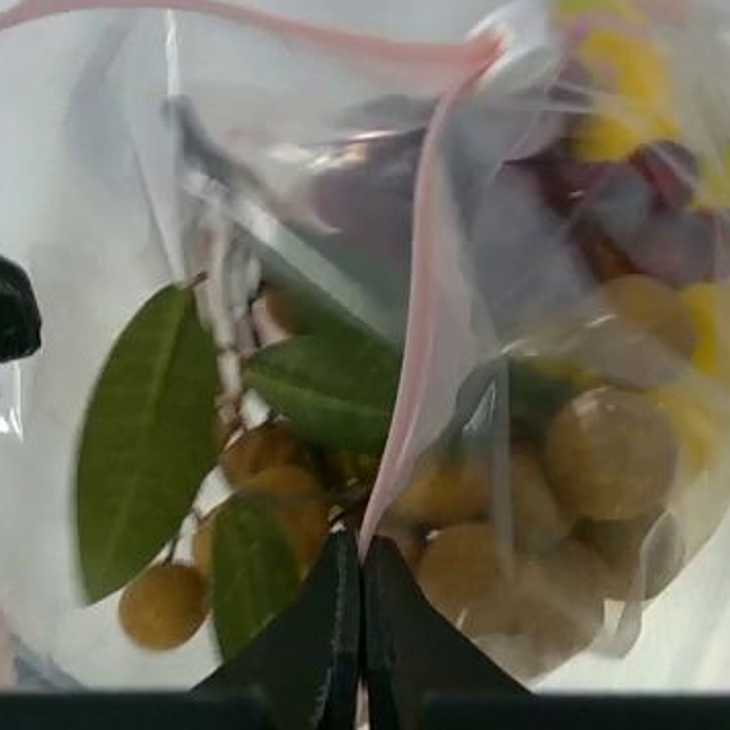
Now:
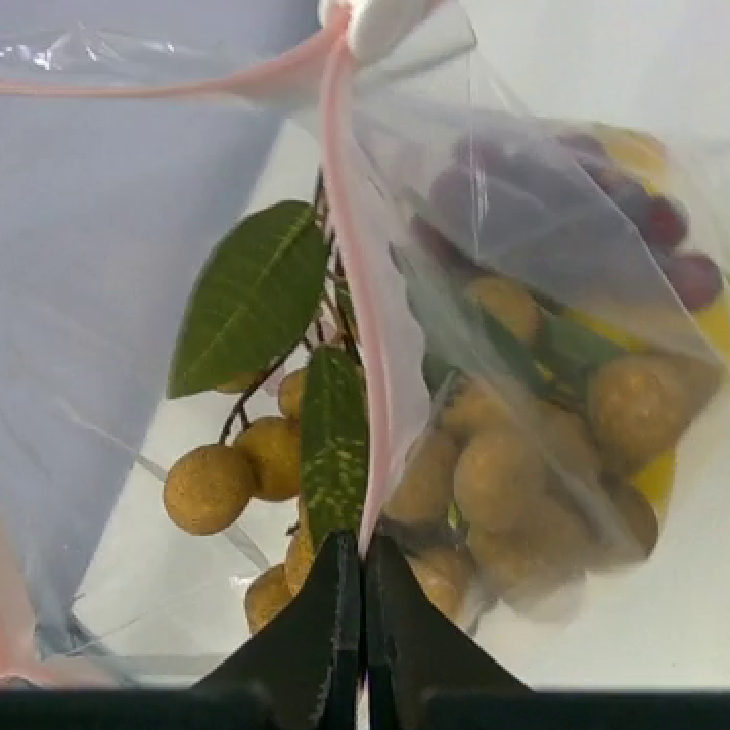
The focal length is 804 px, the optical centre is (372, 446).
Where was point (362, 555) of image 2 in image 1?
on the gripper
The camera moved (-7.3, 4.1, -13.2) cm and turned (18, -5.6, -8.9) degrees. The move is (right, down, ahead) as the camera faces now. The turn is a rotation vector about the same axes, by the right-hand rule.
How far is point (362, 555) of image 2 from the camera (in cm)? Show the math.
In image 1: it moves with the camera, so can't triangulate
Estimated depth ≈ 13.2 cm
